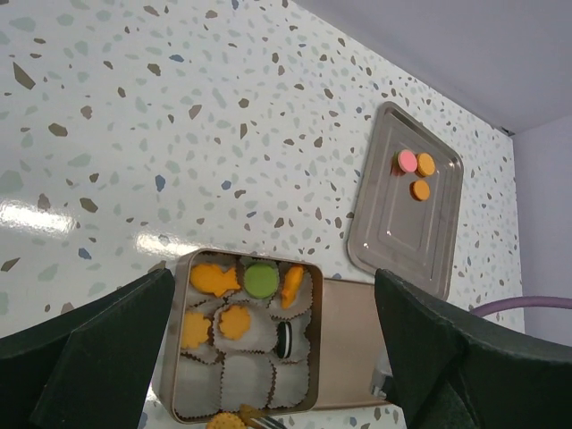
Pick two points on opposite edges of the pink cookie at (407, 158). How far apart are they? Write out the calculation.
Real size ≈ 4.5 cm
Opposite edges: (407, 149), (407, 172)
Size in the image = 172 − 149 = 23 px
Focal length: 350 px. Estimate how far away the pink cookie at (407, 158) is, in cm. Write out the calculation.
Depth = focal length × real size ÷ size in the image = 350 × 4.5 ÷ 23 = 68.5 cm
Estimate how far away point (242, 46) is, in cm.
54.4
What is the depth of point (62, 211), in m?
0.38
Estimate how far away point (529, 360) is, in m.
0.05
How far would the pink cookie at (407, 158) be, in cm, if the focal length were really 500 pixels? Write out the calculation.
Depth = focal length × real size ÷ size in the image = 500 × 4.5 ÷ 23 = 97.8 cm
